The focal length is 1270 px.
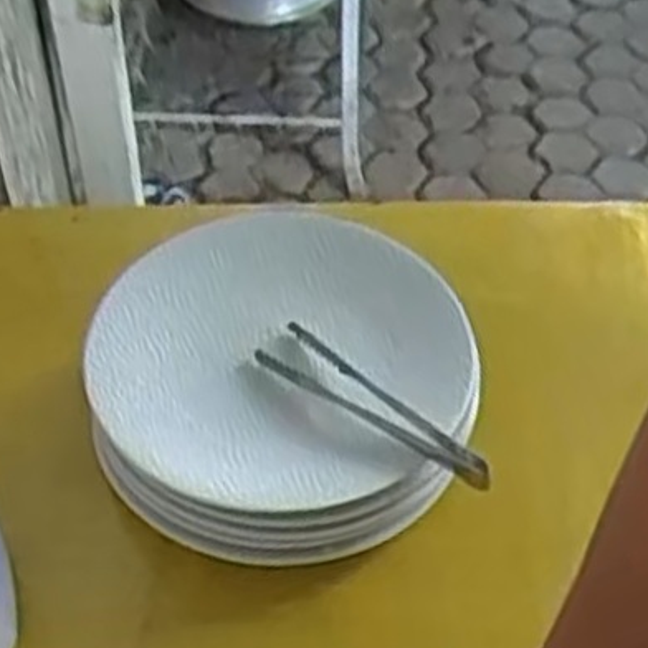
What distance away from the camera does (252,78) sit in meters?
2.13

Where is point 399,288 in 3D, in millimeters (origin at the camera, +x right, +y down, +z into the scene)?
(41, -19, 700)

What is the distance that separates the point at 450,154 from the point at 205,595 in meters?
1.47

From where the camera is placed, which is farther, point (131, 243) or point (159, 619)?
point (131, 243)

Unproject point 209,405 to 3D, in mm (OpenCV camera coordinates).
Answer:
(-60, 42, 656)

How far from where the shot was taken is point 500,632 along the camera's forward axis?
2.043 ft

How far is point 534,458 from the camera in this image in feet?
2.30

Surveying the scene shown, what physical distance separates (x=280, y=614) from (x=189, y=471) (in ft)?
0.30

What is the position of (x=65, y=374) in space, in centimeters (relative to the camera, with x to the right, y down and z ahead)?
(-16.0, 3.1, 78.0)

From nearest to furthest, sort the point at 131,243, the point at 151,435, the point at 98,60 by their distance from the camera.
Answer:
the point at 151,435 → the point at 131,243 → the point at 98,60

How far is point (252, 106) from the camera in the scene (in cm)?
216.2

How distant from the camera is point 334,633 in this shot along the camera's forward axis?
633 mm

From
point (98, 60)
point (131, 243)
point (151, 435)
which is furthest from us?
point (98, 60)

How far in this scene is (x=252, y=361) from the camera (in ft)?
2.25

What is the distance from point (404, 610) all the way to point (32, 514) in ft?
0.70

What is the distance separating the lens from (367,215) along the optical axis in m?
0.78

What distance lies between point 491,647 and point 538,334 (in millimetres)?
213

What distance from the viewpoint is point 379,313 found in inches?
27.02

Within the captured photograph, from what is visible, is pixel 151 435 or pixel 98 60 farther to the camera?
pixel 98 60

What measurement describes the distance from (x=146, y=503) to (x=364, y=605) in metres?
0.12

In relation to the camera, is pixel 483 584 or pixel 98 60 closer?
pixel 483 584

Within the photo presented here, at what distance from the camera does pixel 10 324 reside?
0.79 m

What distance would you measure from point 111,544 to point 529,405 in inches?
9.80
